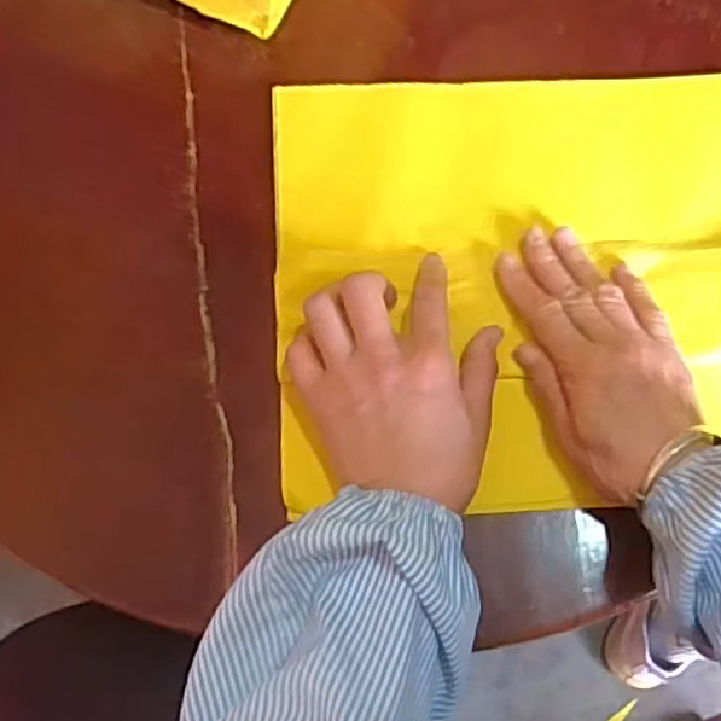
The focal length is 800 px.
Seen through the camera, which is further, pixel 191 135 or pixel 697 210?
pixel 191 135

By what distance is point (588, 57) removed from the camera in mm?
540

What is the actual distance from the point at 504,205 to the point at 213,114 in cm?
19.2

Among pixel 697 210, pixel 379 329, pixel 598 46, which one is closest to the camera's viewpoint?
pixel 379 329

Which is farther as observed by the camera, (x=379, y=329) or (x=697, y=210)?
(x=697, y=210)

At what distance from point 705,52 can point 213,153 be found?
325mm

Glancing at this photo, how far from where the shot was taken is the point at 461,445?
16.28 inches

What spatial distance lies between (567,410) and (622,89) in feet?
0.718

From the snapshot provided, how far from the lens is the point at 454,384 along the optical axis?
419 millimetres

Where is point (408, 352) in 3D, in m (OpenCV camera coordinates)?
(0.029, -0.003, 0.423)

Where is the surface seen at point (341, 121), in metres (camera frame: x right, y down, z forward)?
(-0.005, -0.144, 0.533)

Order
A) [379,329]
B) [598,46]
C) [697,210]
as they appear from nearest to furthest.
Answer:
[379,329]
[697,210]
[598,46]

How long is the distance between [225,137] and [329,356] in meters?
0.183

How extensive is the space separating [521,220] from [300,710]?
12.33 inches

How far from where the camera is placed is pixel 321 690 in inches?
13.42

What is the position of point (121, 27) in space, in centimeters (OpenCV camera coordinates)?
(-14.0, -20.4, 58.2)

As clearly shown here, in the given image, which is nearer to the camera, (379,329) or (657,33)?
(379,329)

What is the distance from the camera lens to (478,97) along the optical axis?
0.526 m

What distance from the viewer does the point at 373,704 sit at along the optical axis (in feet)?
1.097

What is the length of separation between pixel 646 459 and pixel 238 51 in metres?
0.368

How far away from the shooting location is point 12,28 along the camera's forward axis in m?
0.598

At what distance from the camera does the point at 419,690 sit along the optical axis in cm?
35.3

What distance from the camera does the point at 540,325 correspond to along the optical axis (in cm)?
45.0
